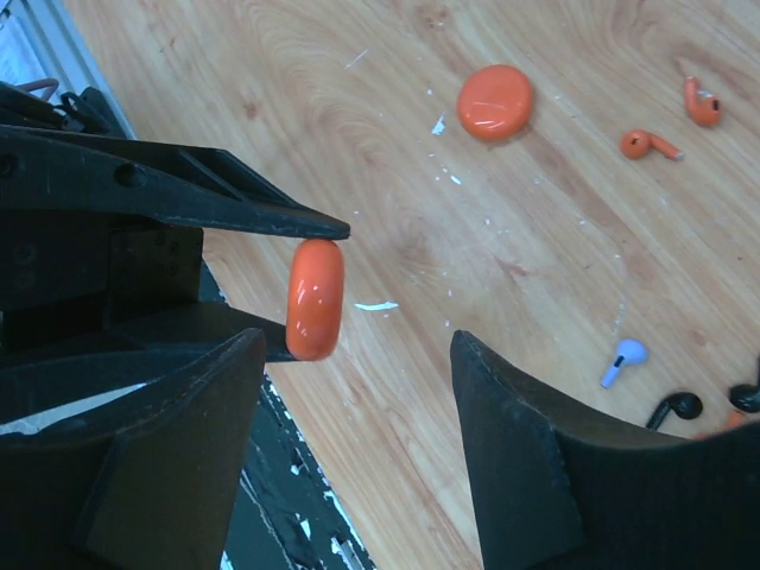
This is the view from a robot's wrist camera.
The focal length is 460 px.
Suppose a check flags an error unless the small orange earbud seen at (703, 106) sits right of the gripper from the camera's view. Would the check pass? Yes.
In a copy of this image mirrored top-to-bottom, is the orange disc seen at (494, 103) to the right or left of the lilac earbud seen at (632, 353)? Left.
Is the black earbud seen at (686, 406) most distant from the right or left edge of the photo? Left.
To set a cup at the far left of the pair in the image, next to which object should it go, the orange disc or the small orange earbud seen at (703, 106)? The orange disc.
